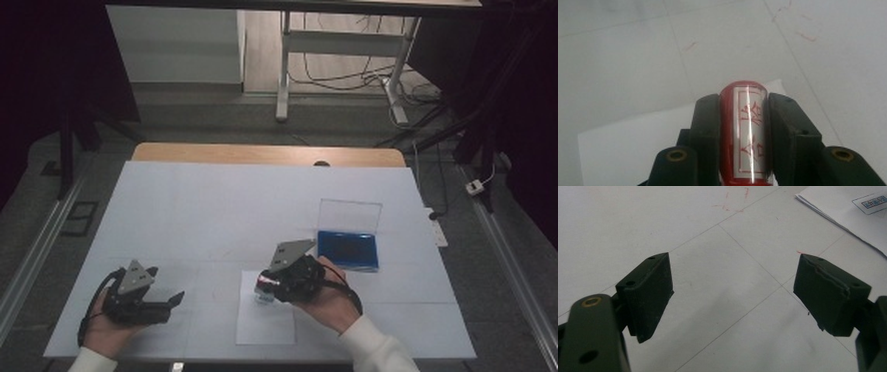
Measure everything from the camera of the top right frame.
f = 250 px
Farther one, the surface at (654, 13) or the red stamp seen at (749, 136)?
The more distant is the surface at (654, 13).
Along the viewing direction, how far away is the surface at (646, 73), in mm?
It's 200 mm away.
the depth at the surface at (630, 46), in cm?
Looks like 21.1 cm.
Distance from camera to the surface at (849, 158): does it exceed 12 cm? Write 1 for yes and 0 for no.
0
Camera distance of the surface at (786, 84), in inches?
The camera is 8.0 in from the surface at (786, 84).
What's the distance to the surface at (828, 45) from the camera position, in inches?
I'd estimate 8.8 in.
